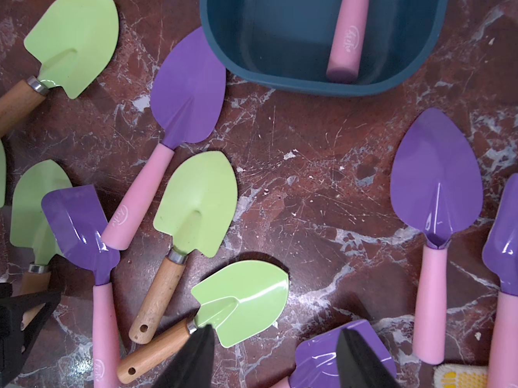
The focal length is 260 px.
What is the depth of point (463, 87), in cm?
23.2
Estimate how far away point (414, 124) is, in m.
0.236
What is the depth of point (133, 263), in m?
0.286
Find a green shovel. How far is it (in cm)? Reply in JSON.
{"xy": [242, 296], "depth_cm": 27.1}
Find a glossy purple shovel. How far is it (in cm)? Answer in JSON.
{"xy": [71, 207], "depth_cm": 26.6}
